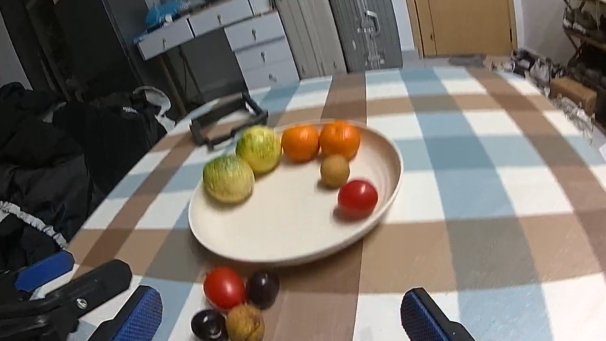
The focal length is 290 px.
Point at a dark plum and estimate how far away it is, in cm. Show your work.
Pixel: (262, 289)
Edge pixels: (246, 290), (279, 290)
Apparent size = 279 − 246 = 33 px
Physical size ≈ 2.3 cm
Depth = focal length × physical size ÷ apparent size = 290 × 2.3 ÷ 33 = 20.2 cm
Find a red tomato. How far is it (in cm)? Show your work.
Pixel: (356, 198)
Edge pixels: (337, 200), (378, 200)
Apparent size = 378 − 337 = 41 px
Physical size ≈ 3.4 cm
Depth = focal length × physical size ÷ apparent size = 290 × 3.4 ÷ 41 = 24.0 cm
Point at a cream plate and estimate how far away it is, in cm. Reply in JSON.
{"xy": [267, 234], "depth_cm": 26.7}
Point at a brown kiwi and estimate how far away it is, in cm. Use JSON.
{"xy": [244, 325], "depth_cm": 17.9}
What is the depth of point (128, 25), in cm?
189.8
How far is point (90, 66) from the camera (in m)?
2.00
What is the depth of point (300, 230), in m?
0.26
